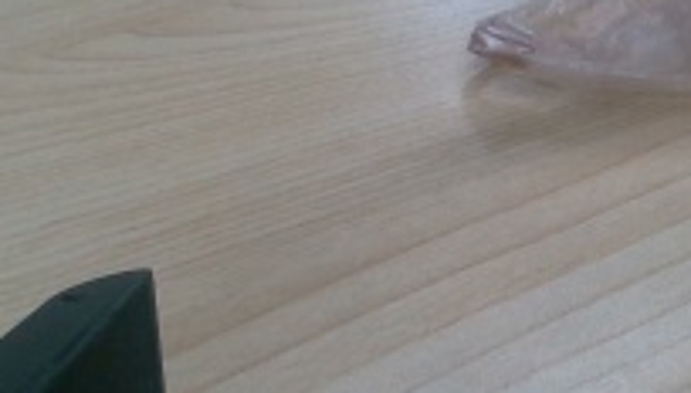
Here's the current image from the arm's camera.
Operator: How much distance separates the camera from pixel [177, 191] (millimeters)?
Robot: The camera is 178 mm from pixel [177, 191].
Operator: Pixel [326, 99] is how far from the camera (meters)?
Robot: About 0.197 m.
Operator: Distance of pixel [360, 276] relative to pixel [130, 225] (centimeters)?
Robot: 5.5 cm
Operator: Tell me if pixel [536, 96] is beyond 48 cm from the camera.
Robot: No
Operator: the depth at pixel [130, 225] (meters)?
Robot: Close to 0.172 m.
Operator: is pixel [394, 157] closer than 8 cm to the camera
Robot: No
